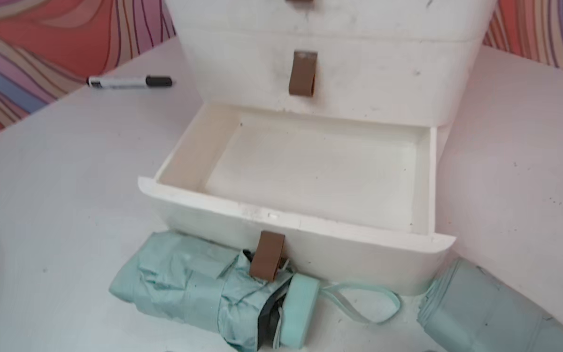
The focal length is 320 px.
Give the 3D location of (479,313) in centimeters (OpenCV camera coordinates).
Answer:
(14.7, 9.5, 22.0)

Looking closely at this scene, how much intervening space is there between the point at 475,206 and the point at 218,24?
0.31 meters

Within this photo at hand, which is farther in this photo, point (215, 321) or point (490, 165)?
point (490, 165)

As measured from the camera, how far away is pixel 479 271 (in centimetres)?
24.3

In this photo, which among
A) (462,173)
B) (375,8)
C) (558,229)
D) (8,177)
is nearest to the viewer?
(375,8)

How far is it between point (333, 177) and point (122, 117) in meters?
0.33

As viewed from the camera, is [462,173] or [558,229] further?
[462,173]

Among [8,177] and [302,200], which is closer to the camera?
[302,200]

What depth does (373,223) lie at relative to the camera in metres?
0.31

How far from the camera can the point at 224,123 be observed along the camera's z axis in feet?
1.34

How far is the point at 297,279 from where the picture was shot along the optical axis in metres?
0.27

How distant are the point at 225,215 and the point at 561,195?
13.54 inches

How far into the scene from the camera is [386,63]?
0.894ft

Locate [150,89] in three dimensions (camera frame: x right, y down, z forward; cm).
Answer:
(-20.9, -12.9, 52.9)

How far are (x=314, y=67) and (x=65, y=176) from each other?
0.35 metres

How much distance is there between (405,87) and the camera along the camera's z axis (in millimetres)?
283

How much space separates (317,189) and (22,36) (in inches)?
21.04

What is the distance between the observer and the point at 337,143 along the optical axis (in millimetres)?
395

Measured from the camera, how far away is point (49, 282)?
0.33 metres

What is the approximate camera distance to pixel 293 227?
25.0cm

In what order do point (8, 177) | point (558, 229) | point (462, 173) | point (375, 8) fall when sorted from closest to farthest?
point (375, 8), point (558, 229), point (462, 173), point (8, 177)

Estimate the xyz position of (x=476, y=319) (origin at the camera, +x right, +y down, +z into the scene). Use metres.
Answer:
(0.144, 0.099, 0.219)

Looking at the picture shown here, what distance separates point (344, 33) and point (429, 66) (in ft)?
0.25
